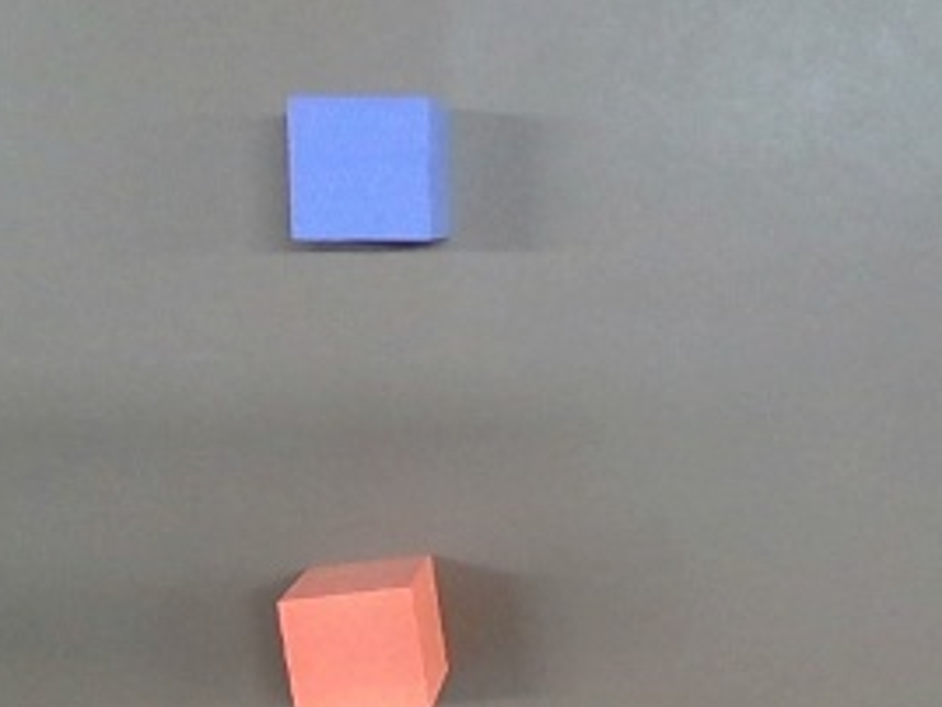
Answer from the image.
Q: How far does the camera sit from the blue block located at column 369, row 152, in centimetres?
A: 56.5 centimetres
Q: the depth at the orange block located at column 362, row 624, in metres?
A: 0.606 metres
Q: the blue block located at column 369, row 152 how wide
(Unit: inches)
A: 2.5 inches
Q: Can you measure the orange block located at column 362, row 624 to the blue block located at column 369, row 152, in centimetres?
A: 20.7 centimetres
